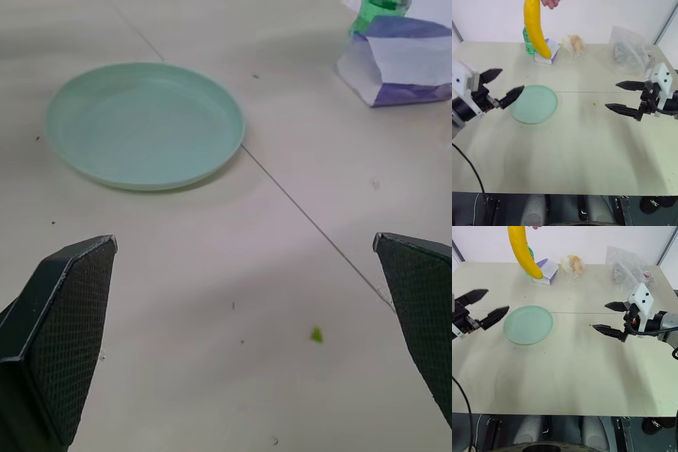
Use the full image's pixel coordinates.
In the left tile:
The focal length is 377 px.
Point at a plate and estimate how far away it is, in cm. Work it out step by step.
Pixel: (145, 122)
Opposite edges: (45, 126), (244, 126)
Size in the image = 244 - 45 = 199 px
Real size ~ 19.3 cm
Distance = focal length * real size / size in the image = 377 * 19.3 / 199 = 36.6 cm
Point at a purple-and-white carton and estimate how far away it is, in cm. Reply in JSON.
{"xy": [402, 61], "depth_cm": 44.0}
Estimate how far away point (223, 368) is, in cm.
23.4
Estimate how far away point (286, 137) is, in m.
0.40
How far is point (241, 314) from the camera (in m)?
0.26
